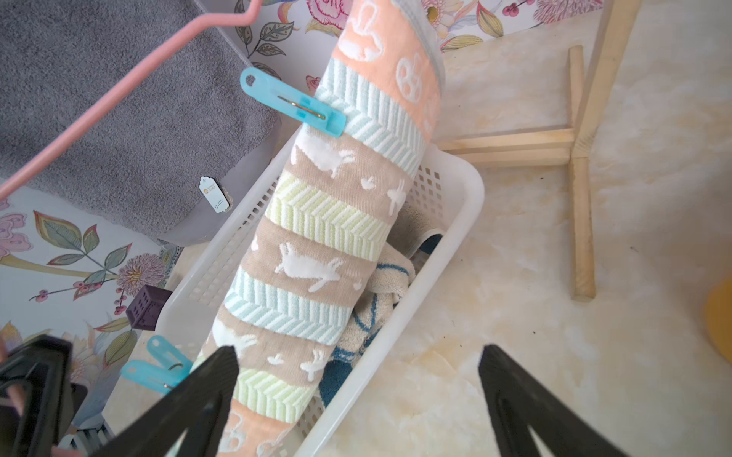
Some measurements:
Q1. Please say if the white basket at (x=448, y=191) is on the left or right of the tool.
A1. right

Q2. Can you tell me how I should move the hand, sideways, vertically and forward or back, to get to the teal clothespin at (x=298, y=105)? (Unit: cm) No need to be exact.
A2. left 3, up 8 and forward 9

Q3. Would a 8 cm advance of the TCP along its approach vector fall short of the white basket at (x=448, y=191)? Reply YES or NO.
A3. YES

